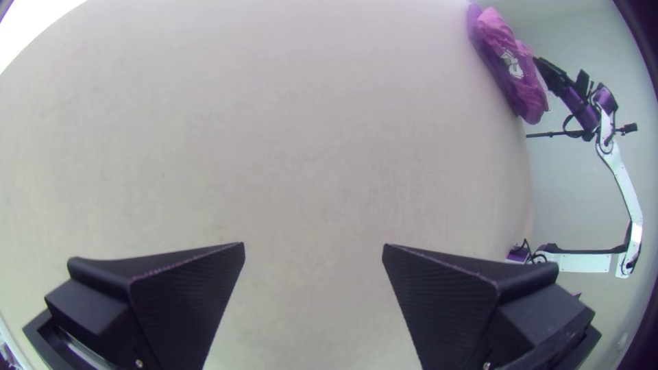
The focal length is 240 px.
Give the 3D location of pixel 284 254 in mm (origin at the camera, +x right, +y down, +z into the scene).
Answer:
(-25, 58, 205)

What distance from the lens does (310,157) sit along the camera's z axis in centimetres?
21.3

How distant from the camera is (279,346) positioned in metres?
0.204

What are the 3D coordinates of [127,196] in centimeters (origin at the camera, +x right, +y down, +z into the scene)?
(-15.2, 0.6, 15.2)

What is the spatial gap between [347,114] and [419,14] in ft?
0.873

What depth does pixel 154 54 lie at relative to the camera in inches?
6.03

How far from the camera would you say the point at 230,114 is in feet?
0.607

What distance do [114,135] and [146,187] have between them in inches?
2.23

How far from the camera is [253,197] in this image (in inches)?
7.65

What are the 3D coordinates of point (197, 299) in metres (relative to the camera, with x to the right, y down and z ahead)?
(-0.039, 0.037, 0.066)

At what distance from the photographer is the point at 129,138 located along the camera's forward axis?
151 millimetres

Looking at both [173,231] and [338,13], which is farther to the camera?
[338,13]

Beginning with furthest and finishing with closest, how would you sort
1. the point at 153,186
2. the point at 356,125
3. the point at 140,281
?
1. the point at 356,125
2. the point at 153,186
3. the point at 140,281

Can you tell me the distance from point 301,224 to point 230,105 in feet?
0.399

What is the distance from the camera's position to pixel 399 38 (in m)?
0.260

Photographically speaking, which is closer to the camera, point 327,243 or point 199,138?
point 199,138

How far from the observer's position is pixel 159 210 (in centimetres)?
16.3

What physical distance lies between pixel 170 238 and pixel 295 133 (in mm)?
142

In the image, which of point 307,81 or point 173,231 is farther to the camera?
point 307,81

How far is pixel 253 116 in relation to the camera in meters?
0.193

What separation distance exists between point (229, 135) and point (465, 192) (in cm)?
33.7

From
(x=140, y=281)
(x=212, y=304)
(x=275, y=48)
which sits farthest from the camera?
(x=275, y=48)

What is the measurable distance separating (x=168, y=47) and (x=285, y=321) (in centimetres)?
28.4
